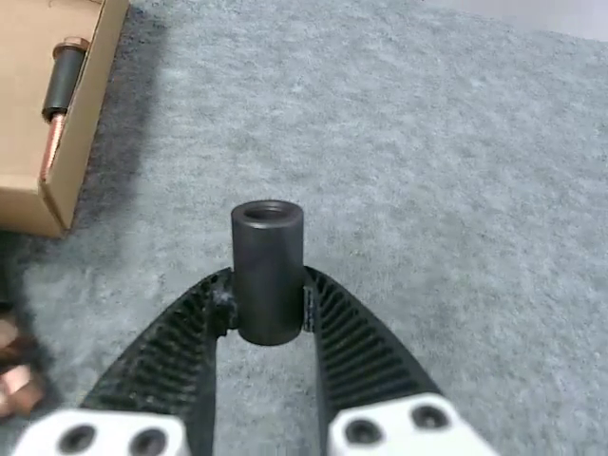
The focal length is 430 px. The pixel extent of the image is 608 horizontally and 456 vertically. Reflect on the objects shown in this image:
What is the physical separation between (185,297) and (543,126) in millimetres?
247

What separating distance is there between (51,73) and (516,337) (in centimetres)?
24.2

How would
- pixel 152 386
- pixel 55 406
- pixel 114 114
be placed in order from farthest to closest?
pixel 114 114
pixel 55 406
pixel 152 386

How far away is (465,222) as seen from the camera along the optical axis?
22.3 centimetres

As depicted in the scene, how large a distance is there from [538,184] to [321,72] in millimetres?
138

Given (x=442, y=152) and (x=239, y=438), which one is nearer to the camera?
(x=239, y=438)

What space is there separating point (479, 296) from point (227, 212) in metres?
0.126

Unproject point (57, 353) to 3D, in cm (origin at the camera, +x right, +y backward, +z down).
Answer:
(-9.0, -16.2, 5.0)

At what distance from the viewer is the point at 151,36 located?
23.4 centimetres

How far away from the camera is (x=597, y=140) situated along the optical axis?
0.890 ft

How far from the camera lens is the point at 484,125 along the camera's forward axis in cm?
25.5

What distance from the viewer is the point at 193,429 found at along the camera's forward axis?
80 millimetres

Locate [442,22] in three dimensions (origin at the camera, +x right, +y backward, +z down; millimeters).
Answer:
(95, -287, -131)

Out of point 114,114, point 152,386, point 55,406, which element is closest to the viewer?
point 152,386

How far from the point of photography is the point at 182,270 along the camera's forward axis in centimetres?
18.4

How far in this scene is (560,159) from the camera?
257mm

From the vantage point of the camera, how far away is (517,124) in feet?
0.858

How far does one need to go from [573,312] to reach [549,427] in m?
0.059

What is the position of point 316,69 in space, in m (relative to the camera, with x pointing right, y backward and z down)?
(0.011, -0.247, -0.086)

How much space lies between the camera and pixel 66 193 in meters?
0.170

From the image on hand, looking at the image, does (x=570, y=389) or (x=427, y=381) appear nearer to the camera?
(x=427, y=381)

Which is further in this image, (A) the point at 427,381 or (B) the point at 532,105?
(B) the point at 532,105

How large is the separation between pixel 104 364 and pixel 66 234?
56 millimetres
